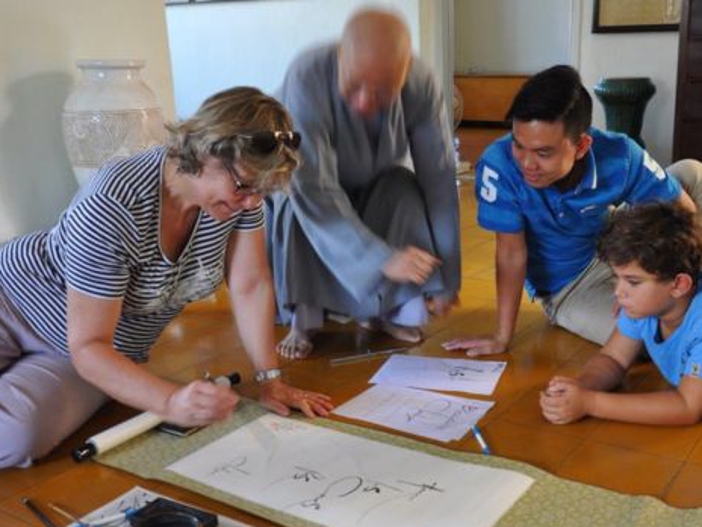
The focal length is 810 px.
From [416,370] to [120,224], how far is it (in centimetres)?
87

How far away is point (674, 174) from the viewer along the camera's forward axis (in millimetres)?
2384

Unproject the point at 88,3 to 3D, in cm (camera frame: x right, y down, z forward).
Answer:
(-83, -82, 265)

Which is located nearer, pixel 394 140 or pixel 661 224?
pixel 661 224

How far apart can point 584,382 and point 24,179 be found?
1751 mm

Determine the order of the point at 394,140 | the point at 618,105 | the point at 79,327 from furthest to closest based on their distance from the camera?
the point at 618,105 → the point at 394,140 → the point at 79,327

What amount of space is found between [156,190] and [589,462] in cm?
96

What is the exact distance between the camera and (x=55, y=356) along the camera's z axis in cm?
172

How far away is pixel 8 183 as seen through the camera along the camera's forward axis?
8.14ft

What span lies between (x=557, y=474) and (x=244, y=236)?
80 centimetres

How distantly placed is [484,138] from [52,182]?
461cm

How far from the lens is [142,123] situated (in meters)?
2.53

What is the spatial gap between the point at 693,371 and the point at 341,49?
41.7 inches

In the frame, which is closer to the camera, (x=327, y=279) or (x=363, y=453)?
(x=363, y=453)

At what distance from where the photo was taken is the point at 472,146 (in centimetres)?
636

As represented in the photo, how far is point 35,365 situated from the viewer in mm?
1683

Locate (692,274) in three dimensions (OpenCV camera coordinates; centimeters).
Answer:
(68, 2, 161)

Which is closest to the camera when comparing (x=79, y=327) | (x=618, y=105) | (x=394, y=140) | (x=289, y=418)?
(x=79, y=327)

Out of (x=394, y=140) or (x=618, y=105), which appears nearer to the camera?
(x=394, y=140)

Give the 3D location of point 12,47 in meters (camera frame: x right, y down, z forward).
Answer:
(-0.99, -0.63, 2.44)

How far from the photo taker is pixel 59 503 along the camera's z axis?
1.47 m

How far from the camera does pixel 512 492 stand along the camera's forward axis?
1389mm

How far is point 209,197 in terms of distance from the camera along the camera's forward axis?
1414 mm
